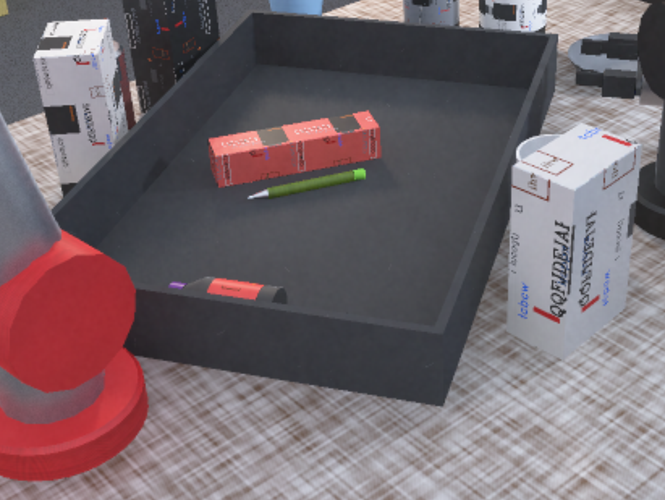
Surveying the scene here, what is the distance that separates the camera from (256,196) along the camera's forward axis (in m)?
1.201

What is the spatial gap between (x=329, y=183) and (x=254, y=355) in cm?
30.9

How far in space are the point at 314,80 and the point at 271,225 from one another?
34.5cm

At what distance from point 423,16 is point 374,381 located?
0.665m

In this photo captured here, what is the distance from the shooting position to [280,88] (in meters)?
1.433

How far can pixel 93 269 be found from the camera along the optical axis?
0.827m

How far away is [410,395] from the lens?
3.050 feet

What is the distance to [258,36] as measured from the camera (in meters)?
1.475

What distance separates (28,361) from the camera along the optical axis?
0.813 metres

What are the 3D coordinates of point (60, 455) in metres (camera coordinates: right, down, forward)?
(-0.205, 0.155, 0.867)

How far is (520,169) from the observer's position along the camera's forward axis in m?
0.902

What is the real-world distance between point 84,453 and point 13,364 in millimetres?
108

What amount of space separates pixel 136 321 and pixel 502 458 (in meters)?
0.333

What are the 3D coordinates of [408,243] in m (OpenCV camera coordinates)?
(0.075, -0.006, 1.123)

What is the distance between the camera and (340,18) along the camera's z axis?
4.680 feet

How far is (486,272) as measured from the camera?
1052mm

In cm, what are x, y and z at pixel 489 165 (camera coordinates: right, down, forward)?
(17.3, -9.3, 124.2)
